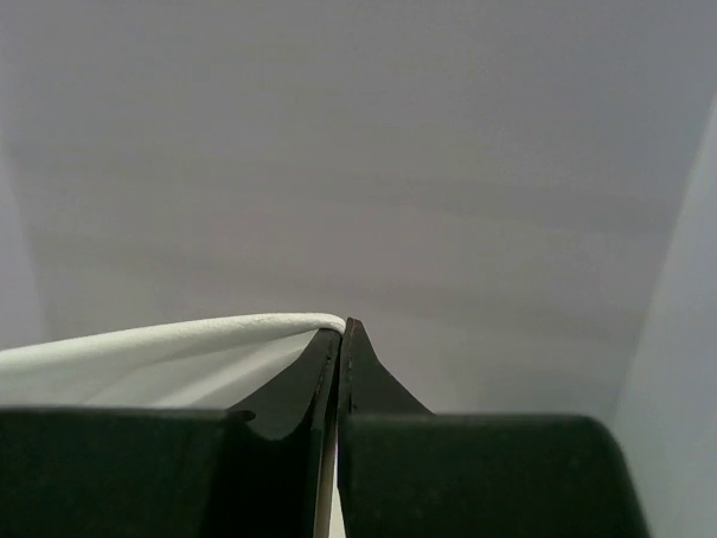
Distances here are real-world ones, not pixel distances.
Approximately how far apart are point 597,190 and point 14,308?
1.150m

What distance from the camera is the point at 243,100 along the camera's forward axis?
30.14 inches

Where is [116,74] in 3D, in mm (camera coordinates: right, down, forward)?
(-417, -336, 803)

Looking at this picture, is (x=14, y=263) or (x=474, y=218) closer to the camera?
(x=474, y=218)

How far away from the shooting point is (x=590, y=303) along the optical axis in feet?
2.463

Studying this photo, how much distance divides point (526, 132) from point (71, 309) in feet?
3.288

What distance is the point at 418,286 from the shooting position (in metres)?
0.812

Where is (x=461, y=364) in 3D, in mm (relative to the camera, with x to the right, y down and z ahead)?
(190, 176, 850)

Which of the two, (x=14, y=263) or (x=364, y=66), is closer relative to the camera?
(x=364, y=66)

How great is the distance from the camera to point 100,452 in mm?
32

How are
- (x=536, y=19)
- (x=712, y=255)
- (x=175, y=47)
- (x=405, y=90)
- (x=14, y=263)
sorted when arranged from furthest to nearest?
(x=14, y=263) → (x=175, y=47) → (x=405, y=90) → (x=536, y=19) → (x=712, y=255)

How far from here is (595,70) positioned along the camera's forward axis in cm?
63.3

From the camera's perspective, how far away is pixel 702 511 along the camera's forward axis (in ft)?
1.665

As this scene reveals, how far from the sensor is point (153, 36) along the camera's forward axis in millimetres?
763

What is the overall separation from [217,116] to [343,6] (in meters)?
0.271

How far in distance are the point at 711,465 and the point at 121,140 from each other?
1.002m

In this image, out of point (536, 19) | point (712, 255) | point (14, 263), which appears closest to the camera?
point (712, 255)

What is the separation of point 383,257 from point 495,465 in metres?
0.778

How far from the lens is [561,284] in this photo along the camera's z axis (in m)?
0.751

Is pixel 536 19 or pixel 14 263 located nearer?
pixel 536 19

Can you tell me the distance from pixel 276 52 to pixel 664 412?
77.4cm

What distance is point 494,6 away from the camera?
634mm

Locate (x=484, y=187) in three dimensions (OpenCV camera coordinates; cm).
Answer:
(19.6, -12.6, 72.5)
